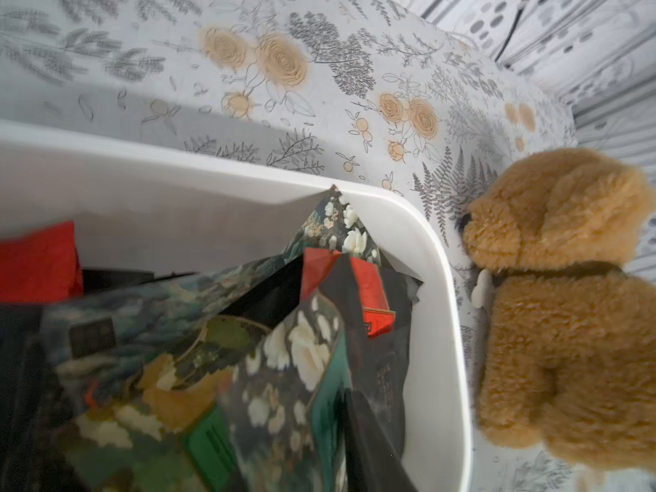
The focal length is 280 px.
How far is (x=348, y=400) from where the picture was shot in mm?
82

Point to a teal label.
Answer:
(330, 399)

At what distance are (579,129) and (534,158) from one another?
0.365 metres

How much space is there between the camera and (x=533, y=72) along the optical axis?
418 millimetres

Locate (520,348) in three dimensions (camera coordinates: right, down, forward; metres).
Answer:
(0.157, 0.079, 0.235)

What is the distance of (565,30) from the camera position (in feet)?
1.196

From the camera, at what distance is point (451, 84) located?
1.062 feet

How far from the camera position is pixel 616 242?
20.4 cm

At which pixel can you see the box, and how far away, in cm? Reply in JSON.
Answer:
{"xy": [446, 298], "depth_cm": 16.2}

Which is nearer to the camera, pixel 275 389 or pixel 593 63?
pixel 275 389

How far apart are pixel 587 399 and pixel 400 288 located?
0.167 metres

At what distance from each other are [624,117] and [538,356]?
0.537 metres

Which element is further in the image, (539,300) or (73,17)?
(539,300)

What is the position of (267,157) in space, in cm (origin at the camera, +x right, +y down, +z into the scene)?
(-4.2, -5.7, 18.9)

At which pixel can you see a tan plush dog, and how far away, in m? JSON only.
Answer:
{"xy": [575, 298], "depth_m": 0.221}

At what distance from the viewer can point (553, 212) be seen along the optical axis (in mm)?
224

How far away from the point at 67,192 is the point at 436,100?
320 millimetres

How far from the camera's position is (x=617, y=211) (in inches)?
7.66

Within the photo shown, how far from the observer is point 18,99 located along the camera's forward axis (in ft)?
0.417
